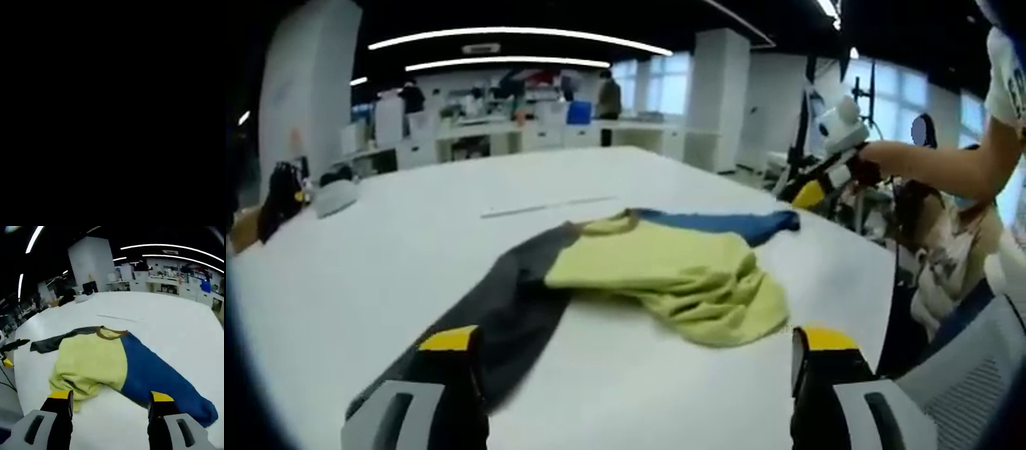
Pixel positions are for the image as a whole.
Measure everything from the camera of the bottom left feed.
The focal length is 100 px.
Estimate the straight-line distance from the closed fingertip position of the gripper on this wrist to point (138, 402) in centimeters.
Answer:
9.8

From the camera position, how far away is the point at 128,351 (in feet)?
0.964

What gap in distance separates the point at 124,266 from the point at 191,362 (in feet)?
8.567

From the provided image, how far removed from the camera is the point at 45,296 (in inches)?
160.37

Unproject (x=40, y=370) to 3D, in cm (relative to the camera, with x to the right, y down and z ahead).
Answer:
(-26.8, 11.7, 28.8)

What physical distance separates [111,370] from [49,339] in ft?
1.316

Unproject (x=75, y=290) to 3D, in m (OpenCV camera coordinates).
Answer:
(-0.510, -0.683, 1.208)

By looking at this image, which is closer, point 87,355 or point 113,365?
point 113,365

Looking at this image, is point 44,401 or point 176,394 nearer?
point 176,394

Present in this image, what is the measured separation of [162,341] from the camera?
31.2 cm

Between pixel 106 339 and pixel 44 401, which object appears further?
pixel 106 339

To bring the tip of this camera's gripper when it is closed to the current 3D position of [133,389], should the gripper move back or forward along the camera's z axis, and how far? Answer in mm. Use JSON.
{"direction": "forward", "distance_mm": 67}

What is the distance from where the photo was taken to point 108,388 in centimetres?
21.1

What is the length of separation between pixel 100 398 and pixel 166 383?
0.508 ft

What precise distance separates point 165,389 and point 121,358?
0.485 ft

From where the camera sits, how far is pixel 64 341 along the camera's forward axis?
0.376m

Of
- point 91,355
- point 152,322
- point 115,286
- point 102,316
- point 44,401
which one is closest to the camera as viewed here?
point 44,401

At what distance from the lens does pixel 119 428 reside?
0.132 metres

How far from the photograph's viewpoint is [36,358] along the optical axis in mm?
355

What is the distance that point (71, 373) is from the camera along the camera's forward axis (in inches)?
8.84

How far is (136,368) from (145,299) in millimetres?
630

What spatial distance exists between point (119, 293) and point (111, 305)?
0.400 meters

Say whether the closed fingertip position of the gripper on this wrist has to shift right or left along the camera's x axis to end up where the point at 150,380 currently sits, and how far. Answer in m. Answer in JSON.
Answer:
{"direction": "right", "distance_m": 0.081}

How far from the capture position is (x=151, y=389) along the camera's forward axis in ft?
0.587

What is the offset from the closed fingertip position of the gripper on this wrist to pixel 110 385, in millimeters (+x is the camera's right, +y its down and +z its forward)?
(-10, 46, 92)

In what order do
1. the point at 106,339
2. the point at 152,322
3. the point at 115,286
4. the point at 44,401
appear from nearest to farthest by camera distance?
the point at 44,401 < the point at 106,339 < the point at 152,322 < the point at 115,286

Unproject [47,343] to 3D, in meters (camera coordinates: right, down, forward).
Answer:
(-0.325, 0.023, 0.423)
